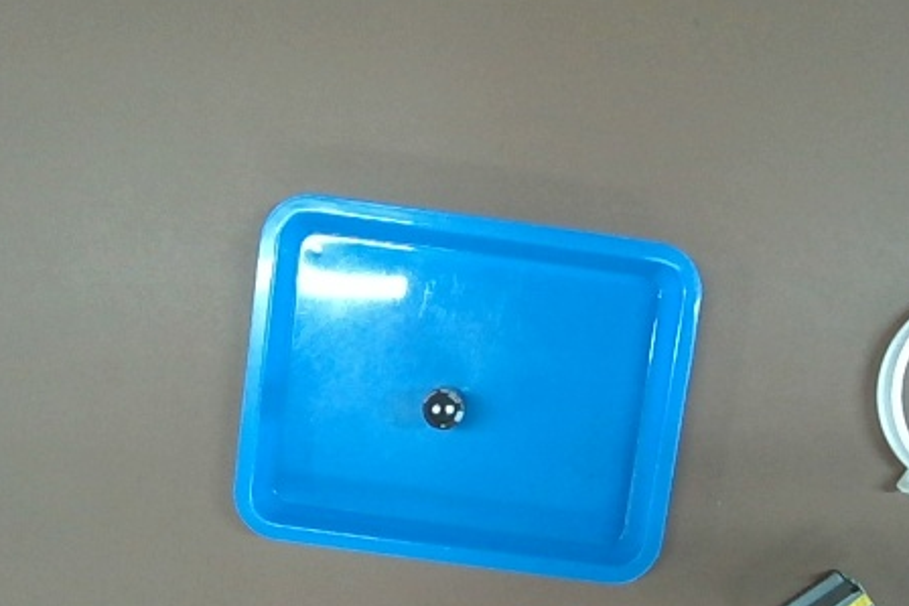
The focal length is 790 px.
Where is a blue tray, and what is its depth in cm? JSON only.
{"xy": [404, 321], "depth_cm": 62.2}
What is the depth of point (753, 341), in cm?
62.9
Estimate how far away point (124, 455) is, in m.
0.628
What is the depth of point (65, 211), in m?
0.608
